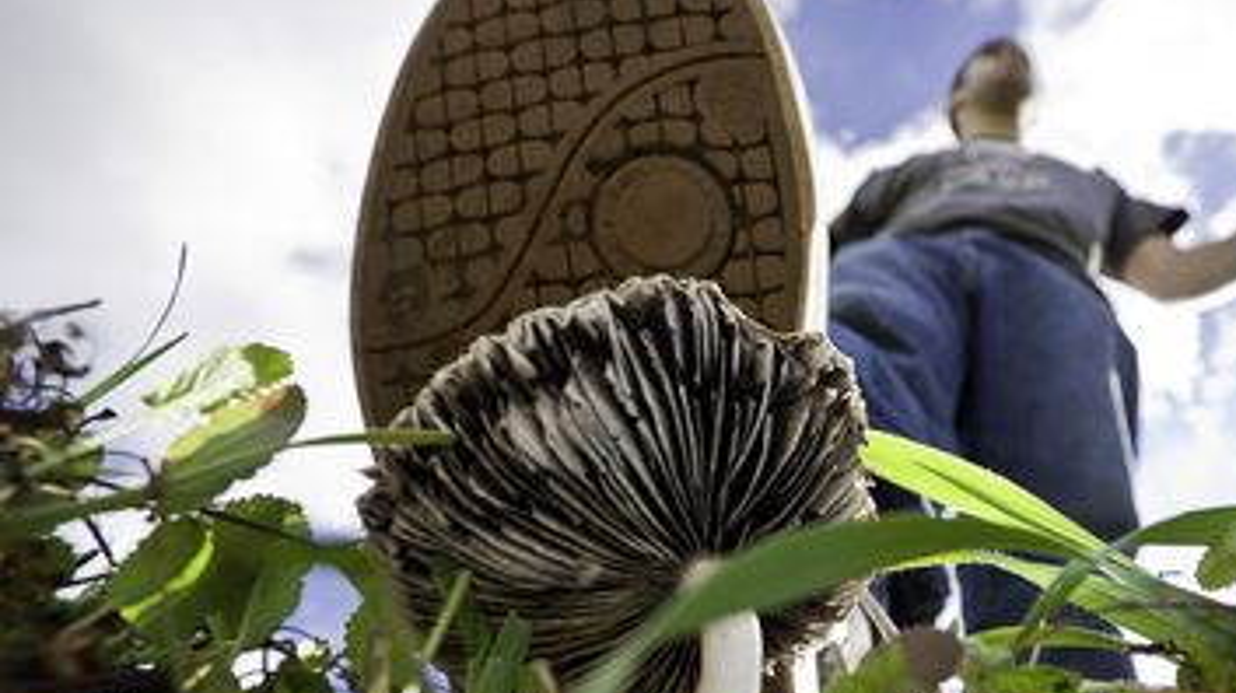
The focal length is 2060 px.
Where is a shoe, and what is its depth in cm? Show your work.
Location: (579, 145)
Edge pixels: (351, 320), (765, 8)
Apparent span = √((765 - 351)² + (320 - 8)²) = 518 px
Real span ≈ 12.6 cm
Depth = focal length · real span / apparent span = 2060 · 12.6 / 518 = 50.1 cm
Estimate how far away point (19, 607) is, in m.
0.331
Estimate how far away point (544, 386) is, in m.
0.380
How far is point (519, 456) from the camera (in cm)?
38.0
